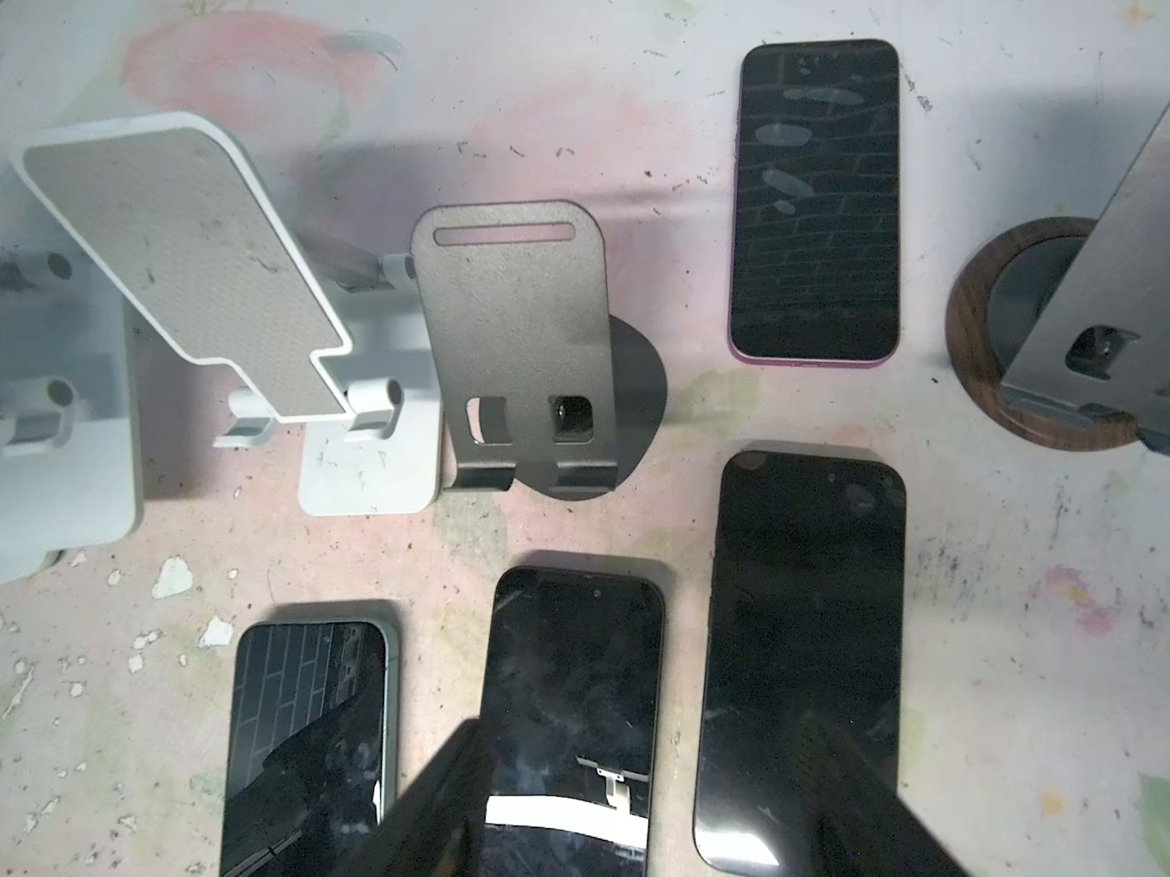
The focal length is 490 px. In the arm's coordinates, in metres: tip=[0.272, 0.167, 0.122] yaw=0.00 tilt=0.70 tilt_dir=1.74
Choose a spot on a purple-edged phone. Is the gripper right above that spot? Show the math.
Purple-edged phone: pixel (817, 120)
Going straight down, the gripper lands at: (670, 652)
Error right in the picture ≈ 0.073 m
Error up in the picture ≈ 0.219 m
Picture right, in the arm's axes = (cos(yaw), sin(yaw)) = (cos(0.00), sin(0.00)) = (1.000, 0.000)
Picture up, in the arm's axes = (-sin(yaw), cos(yaw)) = (0.000, 1.000)
Move = error right × picture right + error up × picture up = 0.073 × (1.000, 0.000) + 0.219 × (0.000, 1.000) = (0.073, 0.219) m
Target = tip + move = (0.272, 0.167) + (0.073, 0.219) = (0.345, 0.386) m
Length of the move = √(0.073² + 0.219²) = 0.231 m
Lined up (within 0.02 m)? 0.231 ≥ 0.02, so no
